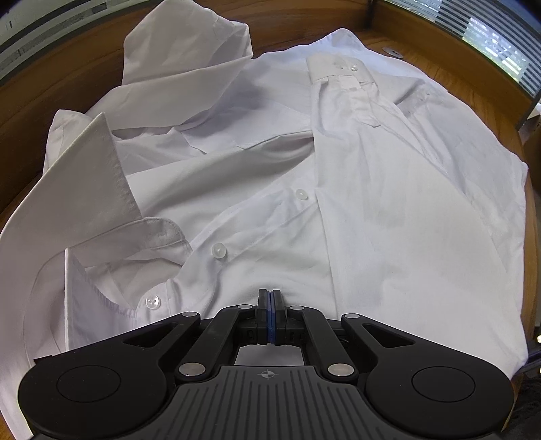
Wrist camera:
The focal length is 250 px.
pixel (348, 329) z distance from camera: 0.08 metres
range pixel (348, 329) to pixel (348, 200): 0.13 metres
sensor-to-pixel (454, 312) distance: 0.16 metres
